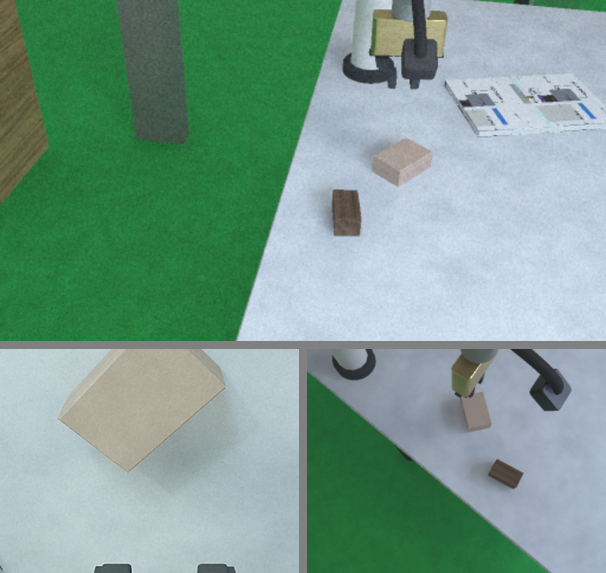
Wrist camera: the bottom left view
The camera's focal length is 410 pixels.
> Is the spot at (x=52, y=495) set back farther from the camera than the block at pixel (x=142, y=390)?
yes
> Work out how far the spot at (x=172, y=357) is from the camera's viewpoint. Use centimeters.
18.8
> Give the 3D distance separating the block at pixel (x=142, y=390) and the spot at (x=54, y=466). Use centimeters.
9.2
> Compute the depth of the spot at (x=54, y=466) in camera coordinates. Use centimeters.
25.9
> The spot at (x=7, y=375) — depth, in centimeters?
22.5
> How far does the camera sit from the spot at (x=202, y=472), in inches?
10.2
